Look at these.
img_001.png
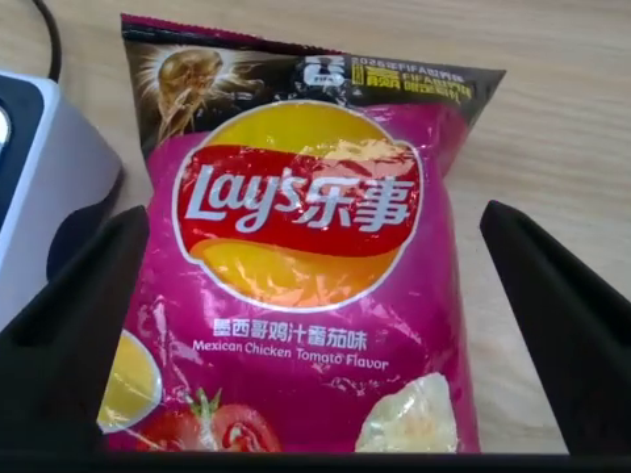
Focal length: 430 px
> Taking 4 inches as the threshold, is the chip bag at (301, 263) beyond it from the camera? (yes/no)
yes
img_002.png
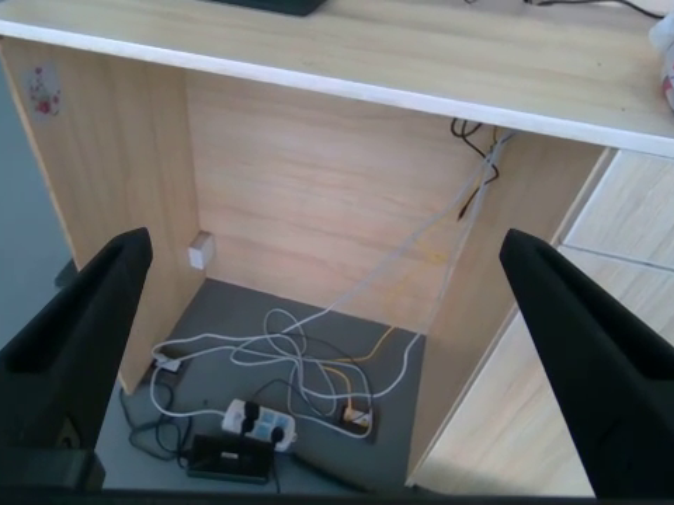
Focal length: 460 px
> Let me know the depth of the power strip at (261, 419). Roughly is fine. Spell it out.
forty-seven inches
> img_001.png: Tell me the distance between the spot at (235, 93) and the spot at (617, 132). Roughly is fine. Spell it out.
nine inches
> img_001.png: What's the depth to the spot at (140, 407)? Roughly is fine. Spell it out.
six inches
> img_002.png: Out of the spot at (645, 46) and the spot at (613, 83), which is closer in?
the spot at (613, 83)
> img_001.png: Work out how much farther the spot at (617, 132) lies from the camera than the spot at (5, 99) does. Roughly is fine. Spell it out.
four inches
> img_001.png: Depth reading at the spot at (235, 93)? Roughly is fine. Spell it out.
seven inches
